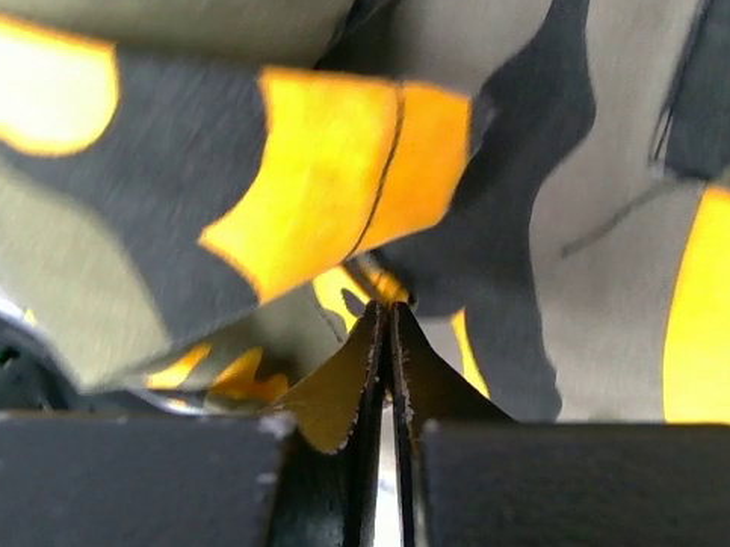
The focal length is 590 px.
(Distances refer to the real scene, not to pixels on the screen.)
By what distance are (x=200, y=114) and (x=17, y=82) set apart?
0.03 metres

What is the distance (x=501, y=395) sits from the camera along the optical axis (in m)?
0.16

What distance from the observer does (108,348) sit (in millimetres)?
117

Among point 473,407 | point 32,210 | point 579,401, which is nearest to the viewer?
point 473,407

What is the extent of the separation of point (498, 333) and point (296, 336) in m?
0.06

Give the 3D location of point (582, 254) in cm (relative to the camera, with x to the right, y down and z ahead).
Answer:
(4.9, -0.4, 13.0)

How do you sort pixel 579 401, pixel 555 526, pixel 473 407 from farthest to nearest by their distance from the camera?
1. pixel 579 401
2. pixel 473 407
3. pixel 555 526

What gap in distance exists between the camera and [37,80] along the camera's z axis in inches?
3.60

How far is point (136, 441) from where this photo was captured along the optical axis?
3.5cm

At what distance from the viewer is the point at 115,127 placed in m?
0.09

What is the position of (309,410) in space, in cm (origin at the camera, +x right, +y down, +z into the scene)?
(-0.8, 1.9, 8.4)

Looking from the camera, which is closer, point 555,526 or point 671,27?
point 555,526

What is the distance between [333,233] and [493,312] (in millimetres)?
65

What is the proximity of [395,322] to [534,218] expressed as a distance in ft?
0.13

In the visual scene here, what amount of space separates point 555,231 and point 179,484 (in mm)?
113

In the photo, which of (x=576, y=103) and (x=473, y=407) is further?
(x=576, y=103)

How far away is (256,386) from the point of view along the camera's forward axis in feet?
0.60

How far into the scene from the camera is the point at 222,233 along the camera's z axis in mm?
98

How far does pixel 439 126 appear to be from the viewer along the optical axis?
4.02 inches

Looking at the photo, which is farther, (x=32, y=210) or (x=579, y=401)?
(x=579, y=401)

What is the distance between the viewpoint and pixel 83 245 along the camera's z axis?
106mm

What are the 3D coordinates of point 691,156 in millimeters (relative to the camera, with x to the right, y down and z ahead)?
(63, -23, 109)

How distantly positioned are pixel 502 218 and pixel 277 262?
60 millimetres
